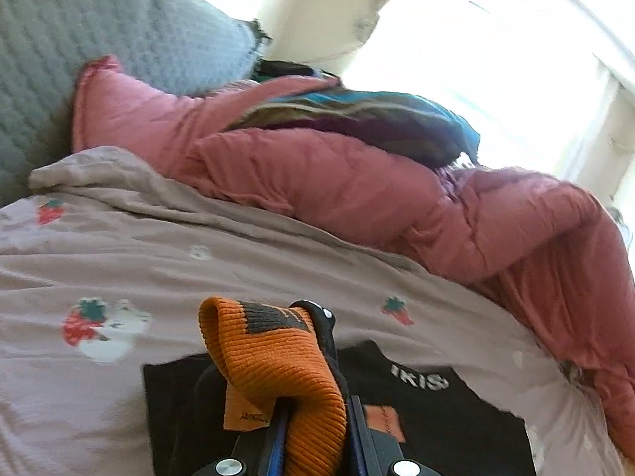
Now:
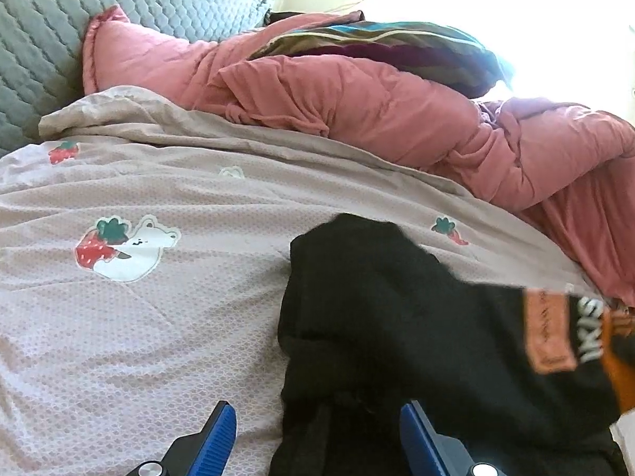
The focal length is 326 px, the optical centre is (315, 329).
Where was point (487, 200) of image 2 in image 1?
[441, 275]
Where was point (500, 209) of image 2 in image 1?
[453, 283]
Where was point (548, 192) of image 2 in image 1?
[500, 266]
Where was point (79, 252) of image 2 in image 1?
[65, 330]
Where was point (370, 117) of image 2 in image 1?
[332, 197]
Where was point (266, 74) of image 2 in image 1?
[238, 151]
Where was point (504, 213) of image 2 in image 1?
[457, 287]
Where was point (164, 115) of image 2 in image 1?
[144, 184]
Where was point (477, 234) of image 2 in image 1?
[426, 310]
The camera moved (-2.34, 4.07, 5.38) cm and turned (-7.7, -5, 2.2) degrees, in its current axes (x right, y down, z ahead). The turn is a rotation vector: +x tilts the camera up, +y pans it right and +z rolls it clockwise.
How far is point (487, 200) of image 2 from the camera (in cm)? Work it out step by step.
In image 1: (441, 275)
Lens distortion: too large to triangulate
Depth: about 48.9 cm
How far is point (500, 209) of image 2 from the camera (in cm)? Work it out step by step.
In image 1: (453, 283)
Lens distortion: too large to triangulate
Depth: about 49.0 cm
